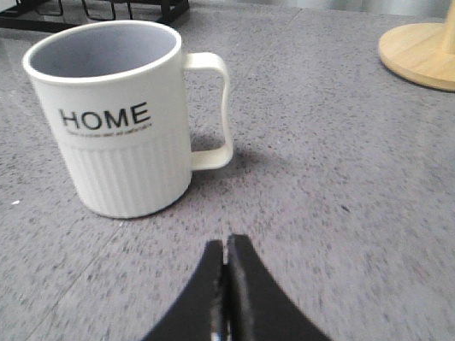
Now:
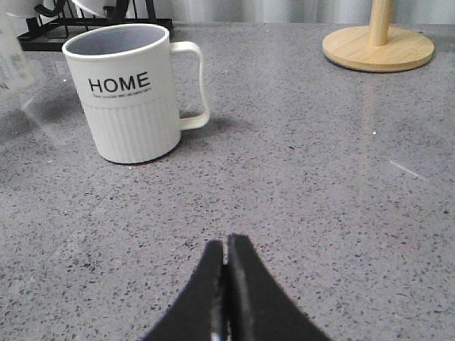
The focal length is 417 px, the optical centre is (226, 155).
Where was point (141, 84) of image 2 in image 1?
[137, 119]
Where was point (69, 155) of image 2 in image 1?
[41, 195]
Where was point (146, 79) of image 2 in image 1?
[145, 113]
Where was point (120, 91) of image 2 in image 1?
[105, 129]
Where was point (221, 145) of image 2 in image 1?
[245, 195]
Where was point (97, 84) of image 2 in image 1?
[73, 117]
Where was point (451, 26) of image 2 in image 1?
out of view
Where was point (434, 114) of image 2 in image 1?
out of view
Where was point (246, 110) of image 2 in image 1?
[280, 138]
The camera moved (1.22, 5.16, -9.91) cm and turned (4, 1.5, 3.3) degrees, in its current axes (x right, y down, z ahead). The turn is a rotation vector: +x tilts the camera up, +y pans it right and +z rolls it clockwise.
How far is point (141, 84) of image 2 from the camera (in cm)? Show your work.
In image 1: (137, 119)
Lens distortion: small
Corrected for the turn = (137, 119) rotated by (-4, -1.5, -3.3) degrees = (125, 154)
Parallax in y = 154 - 84 = 70 px
Pixels from centre = 154 - 155 = -1 px
Depth = (focal length · move down - pixels from centre · move ahead) / parallax = (417 · 5.16 - (-1) · (-9.91)) / 70 = (2151.72 - 9.91) / 70 = 2141.81 / 70 = 30.6 cm
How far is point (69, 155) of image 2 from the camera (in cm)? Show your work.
In image 1: (41, 195)
Lens distortion: small
Corrected for the turn = (41, 195) rotated by (-4, -1.5, -3.3) degrees = (29, 236)
Parallax in y = 236 - 155 = 81 px
Pixels from centre = 236 - 155 = 81 px
Depth = (focal length · move down - pixels from centre · move ahead) / parallax = (417 · 5.16 - 81 · (-9.91)) / 81 = (2151.72 - (-802.71)) / 81 = 2954.43 / 81 = 36.5 cm
